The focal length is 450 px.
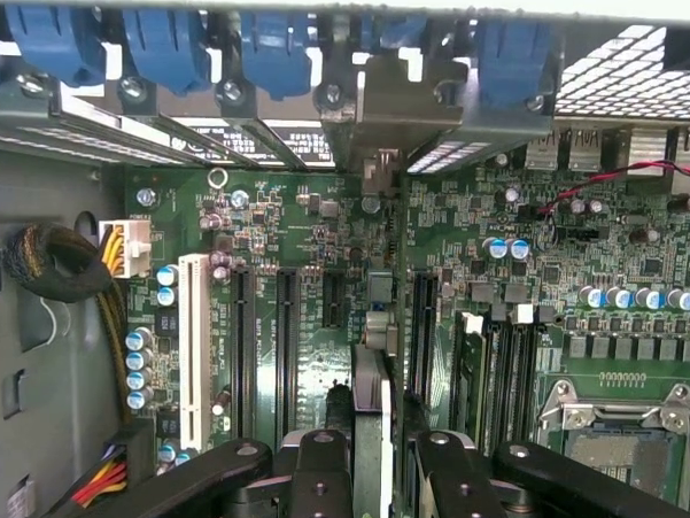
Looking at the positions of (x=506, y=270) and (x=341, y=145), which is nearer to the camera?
(x=341, y=145)

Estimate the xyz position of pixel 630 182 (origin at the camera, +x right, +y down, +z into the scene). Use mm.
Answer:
(119, -32, 185)

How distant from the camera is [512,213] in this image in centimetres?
20.2

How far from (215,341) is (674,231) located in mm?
215

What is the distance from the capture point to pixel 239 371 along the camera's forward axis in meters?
0.209

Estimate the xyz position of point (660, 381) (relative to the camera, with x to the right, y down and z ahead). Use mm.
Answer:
(148, 58, 207)

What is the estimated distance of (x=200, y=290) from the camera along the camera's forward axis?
0.638 ft

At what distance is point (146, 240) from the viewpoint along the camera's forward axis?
20.0cm

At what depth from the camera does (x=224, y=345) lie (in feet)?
0.685

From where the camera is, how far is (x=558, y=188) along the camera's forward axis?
0.199 m

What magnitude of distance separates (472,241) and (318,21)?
144mm

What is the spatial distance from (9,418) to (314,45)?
6.13 inches

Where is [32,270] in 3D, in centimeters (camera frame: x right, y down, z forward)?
(-9.9, 0.4, 14.3)

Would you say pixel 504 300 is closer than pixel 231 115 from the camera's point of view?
No

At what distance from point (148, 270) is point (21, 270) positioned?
6.4 cm

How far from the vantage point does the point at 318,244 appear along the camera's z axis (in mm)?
205

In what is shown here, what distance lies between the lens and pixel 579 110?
0.154 metres

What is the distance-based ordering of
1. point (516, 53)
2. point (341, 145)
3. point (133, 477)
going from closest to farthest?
point (516, 53)
point (341, 145)
point (133, 477)

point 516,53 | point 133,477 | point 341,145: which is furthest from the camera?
point 133,477

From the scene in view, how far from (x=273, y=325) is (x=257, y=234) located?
0.138ft

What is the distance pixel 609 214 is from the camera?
20.1 centimetres

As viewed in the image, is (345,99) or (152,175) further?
(152,175)

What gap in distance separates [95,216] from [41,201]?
3.4 centimetres
